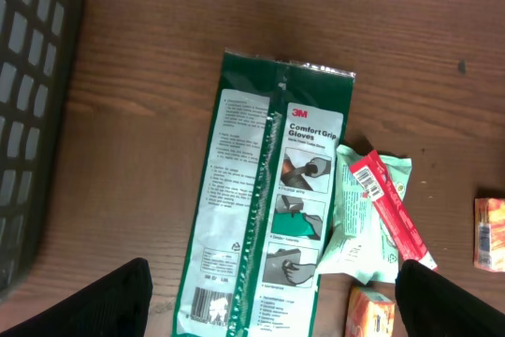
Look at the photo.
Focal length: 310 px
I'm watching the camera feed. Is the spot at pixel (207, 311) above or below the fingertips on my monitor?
The spot at pixel (207, 311) appears below the fingertips in the image.
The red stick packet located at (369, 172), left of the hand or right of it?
Right, as far as I can tell.
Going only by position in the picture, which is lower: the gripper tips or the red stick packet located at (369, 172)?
In the picture, the gripper tips appear lower than the red stick packet located at (369, 172).
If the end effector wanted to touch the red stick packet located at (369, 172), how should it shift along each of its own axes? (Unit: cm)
Go 9.2 cm to the right, 5.6 cm down and 18.4 cm forward.
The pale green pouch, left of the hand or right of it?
Right, as far as I can tell.
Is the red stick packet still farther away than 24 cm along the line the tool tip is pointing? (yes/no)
No.
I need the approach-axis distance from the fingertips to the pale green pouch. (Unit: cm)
15.2 cm along the approach axis.
